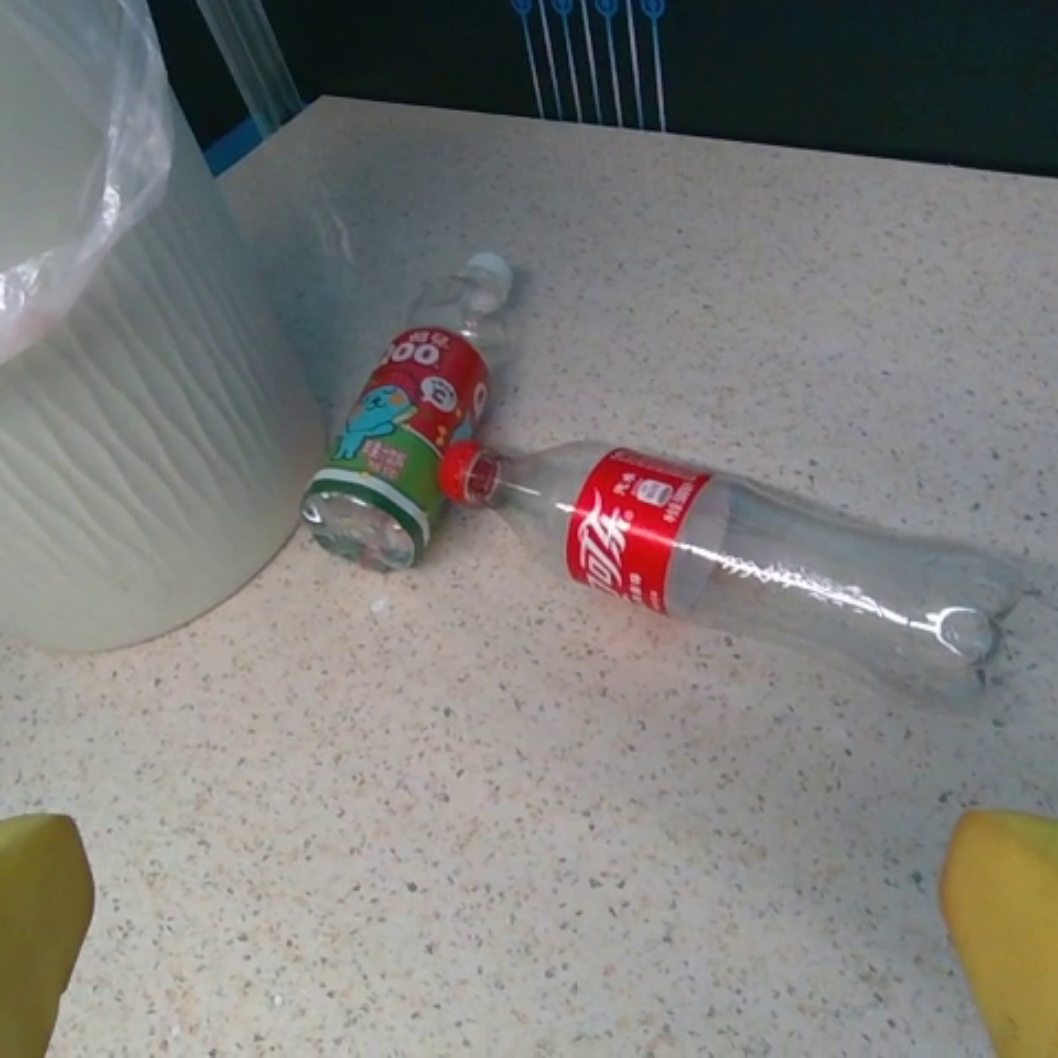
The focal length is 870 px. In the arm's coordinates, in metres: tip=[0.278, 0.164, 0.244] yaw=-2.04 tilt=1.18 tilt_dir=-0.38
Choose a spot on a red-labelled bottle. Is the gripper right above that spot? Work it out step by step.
Red-labelled bottle: pixel (741, 552)
Where the gripper would land: below the image
Error right in the image ~ 0.050 m
Error up in the image ~ 0.175 m
Image right, in the arm's axes = (cos(yaw), sin(yaw)) = (cos(-2.04), sin(-2.04)) = (-0.452, -0.892)
Image up, in the arm's axes = (-sin(yaw), cos(yaw)) = (0.892, -0.452)
Move = error right * image right + error up * image up = 0.050 * (-0.452, -0.892) + 0.175 * (0.892, -0.452) = (0.133, -0.124) m
New position = tip + move = (0.278, 0.164) + (0.133, -0.124) = (0.411, 0.040) m
Distance to move = sqrt(0.133**2 + (-0.124)**2) = 0.182 m
Lined up (within 0.02 m)? 0.182 >= 0.02, so no
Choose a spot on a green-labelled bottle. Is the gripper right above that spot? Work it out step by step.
Green-labelled bottle: pixel (400, 441)
Where the gripper would land: below the image
Error right in the image ~ -0.090 m
Error up in the image ~ 0.262 m
Image right, in the arm's axes = (cos(yaw), sin(yaw)) = (cos(-2.04), sin(-2.04)) = (-0.452, -0.892)
Image up, in the arm's axes = (-sin(yaw), cos(yaw)) = (0.892, -0.452)
Move = error right * image right + error up * image up = -0.090 * (-0.452, -0.892) + 0.262 * (0.892, -0.452) = (0.274, -0.038) m
New position = tip + move = (0.278, 0.164) + (0.274, -0.038) = (0.552, 0.126) m
Distance to move = sqrt(0.274**2 + (-0.038)**2) = 0.277 m
Lined up (within 0.02 m)? 0.277 >= 0.02, so no
